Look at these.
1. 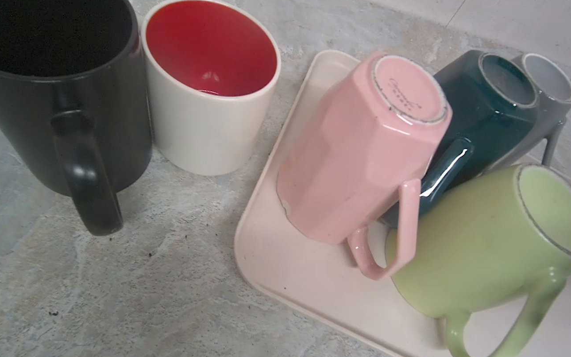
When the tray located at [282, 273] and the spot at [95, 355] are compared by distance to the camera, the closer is the spot at [95, 355].
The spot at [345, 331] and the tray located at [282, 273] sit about 5.7 cm from each other.
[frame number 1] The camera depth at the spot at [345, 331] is 19.6 cm.
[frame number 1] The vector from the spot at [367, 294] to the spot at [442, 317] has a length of 6.1 cm.
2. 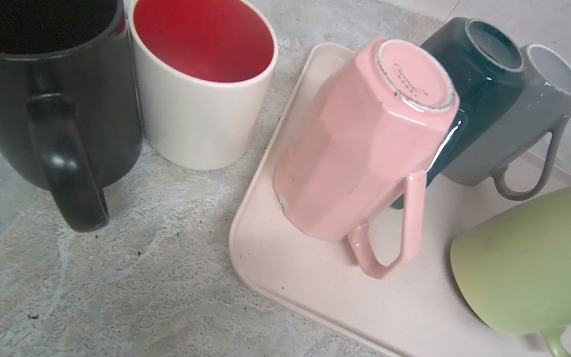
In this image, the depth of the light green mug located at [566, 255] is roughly 17.9 cm.
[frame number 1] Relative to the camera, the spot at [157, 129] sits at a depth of 20.8 cm.
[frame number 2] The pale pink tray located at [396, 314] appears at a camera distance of 21.1 cm.
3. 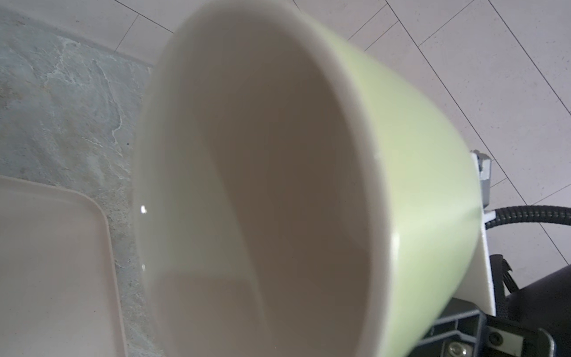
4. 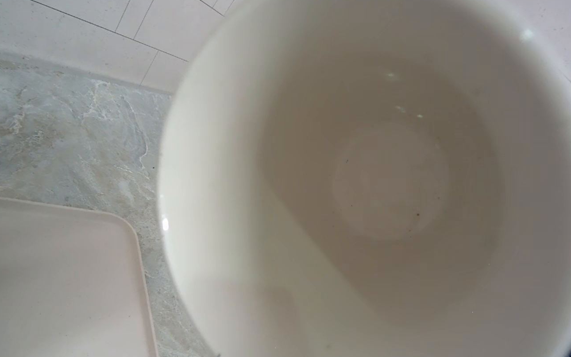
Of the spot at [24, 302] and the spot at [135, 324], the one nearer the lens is the spot at [24, 302].
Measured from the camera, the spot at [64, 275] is 29.5 cm away.
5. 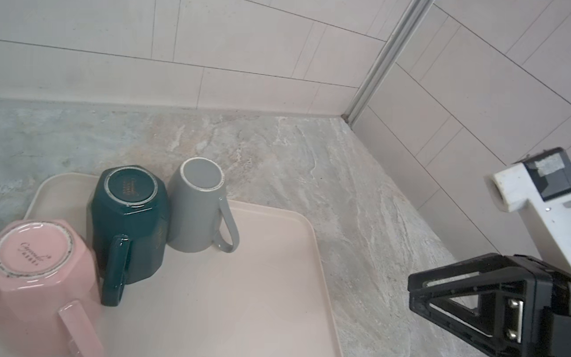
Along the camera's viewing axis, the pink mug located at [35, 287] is 20.1 cm out.
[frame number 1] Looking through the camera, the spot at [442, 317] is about 22.3 cm away.
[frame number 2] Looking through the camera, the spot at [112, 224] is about 18.4 cm away.
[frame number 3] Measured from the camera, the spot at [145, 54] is 65.5 cm away.
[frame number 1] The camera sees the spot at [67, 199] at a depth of 19.5 cm.
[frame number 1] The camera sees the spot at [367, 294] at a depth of 22.2 cm.
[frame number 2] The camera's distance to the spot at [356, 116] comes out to 15.1 cm.
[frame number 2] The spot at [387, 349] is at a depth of 19.6 cm.
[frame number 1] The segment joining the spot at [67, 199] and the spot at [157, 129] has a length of 7.3 cm.
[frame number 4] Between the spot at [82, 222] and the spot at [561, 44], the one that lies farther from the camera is the spot at [561, 44].
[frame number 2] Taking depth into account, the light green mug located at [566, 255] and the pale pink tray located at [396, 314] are 10.6 cm apart.
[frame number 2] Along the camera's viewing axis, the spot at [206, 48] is 22.4 cm out.
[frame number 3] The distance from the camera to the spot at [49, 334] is 23.5 cm.
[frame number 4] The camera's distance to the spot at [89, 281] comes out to 30.9 cm.
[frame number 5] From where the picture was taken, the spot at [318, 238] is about 50.7 cm away.
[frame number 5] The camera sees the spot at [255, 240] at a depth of 44.6 cm.
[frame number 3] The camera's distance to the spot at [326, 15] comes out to 63.5 cm.
